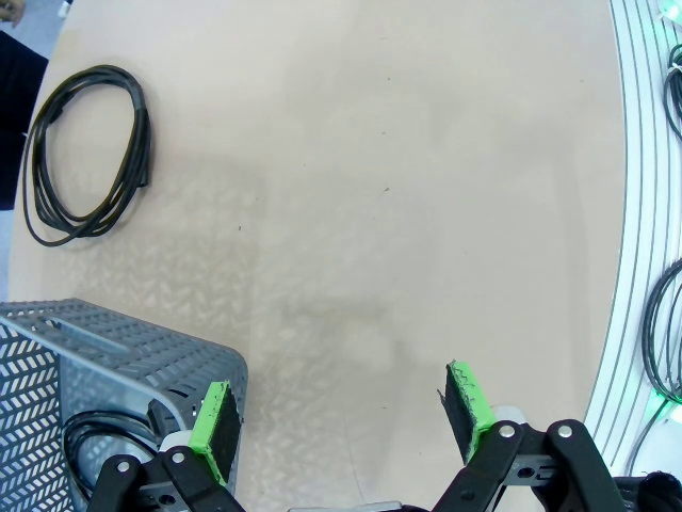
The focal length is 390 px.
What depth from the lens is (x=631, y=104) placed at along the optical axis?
39.6cm

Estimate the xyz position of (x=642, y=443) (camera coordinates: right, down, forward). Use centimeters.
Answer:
(44.5, 26.8, 39.5)

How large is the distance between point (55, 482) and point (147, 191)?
338mm

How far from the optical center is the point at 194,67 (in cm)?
29.1

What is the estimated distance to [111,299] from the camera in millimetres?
303

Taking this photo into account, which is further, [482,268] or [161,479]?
[482,268]

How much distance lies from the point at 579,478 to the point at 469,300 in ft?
0.712

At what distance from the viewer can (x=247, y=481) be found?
0.298 meters

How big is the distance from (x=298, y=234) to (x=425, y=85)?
154 millimetres

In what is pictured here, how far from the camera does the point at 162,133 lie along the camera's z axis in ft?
0.966

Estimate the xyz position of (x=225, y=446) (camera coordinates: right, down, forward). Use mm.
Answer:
(-35, 56, 104)

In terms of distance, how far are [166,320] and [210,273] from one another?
0.058 metres

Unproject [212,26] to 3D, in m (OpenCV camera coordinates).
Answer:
(-0.115, -0.211, 0.289)

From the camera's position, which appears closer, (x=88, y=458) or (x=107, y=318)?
(x=107, y=318)

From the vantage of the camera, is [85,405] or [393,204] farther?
[85,405]

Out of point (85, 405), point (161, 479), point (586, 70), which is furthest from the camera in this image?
point (85, 405)

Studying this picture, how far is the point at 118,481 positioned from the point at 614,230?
35.8cm

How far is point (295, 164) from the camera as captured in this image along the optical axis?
0.941 ft

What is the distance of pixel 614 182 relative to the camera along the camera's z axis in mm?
268

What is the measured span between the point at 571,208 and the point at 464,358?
0.493 feet

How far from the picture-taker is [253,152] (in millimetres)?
289

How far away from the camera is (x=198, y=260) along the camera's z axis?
0.295 metres

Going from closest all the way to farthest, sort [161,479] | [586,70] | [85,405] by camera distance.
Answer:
[161,479] < [586,70] < [85,405]
